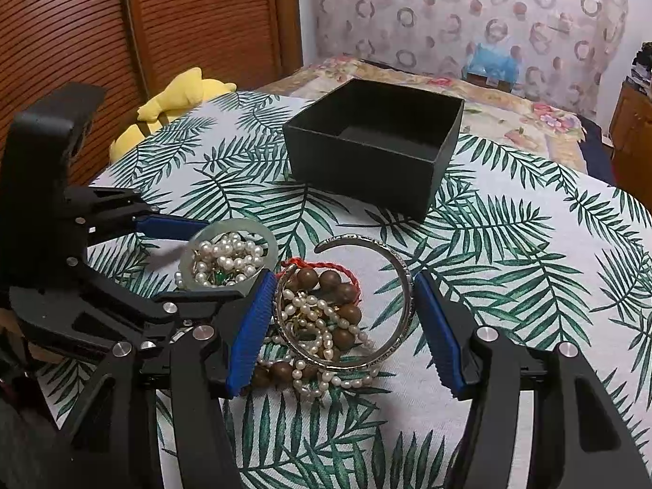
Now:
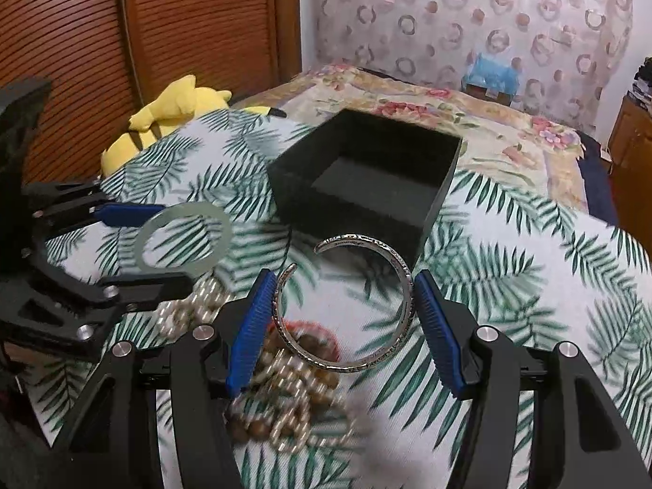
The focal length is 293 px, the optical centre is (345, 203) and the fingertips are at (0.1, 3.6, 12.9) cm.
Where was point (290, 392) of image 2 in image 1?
[311, 333]
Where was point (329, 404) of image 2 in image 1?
[352, 340]
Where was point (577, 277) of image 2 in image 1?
[584, 227]
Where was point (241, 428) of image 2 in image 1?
[261, 373]
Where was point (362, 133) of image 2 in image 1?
[370, 99]
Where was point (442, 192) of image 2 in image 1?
[448, 144]
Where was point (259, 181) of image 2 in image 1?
[273, 149]
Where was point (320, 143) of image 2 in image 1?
[331, 108]
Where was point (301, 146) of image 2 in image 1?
[313, 109]
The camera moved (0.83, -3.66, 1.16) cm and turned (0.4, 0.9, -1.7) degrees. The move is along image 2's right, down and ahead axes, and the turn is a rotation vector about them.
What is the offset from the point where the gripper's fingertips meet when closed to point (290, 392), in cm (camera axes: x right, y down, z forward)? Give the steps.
Same point in image 1: (311, 333)
Lens distortion: too large to triangulate
Depth ≈ 13.8 cm
Right of the camera ≈ -3.1 cm
Down from the camera ≈ 10.6 cm
Offset = (right, down, depth) - fingertips = (-3.1, 10.6, 13.8) - (0.1, 3.6, 12.9) = (-3.2, 7.0, 0.9) cm
If I closed now, would that point be between the fingertips? no
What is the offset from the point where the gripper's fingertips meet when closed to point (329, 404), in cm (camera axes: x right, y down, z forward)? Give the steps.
Same point in image 1: (352, 340)
Lens distortion: too large to triangulate
Depth ≈ 13.6 cm
Right of the camera ≈ -0.9 cm
Down from the camera ≈ 11.2 cm
Offset = (right, down, depth) - fingertips = (-0.9, 11.2, 13.6) - (0.1, 3.6, 12.9) = (-1.0, 7.6, 0.7) cm
If I closed now, would that point be between the fingertips? no
